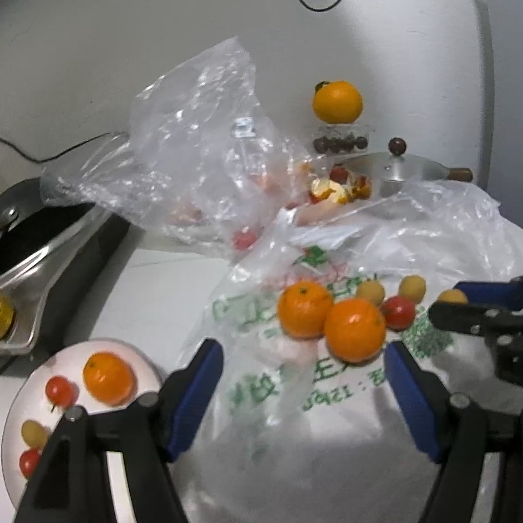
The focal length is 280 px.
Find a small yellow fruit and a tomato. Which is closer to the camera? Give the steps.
Small yellow fruit: pixel (412, 286), depth ≈ 23.1 cm
Tomato: pixel (399, 311), depth ≈ 20.7 cm
Compare the depths: 20.7 < 23.1
Closer: tomato
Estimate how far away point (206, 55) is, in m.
0.242
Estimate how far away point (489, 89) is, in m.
0.583
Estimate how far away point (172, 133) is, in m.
0.251
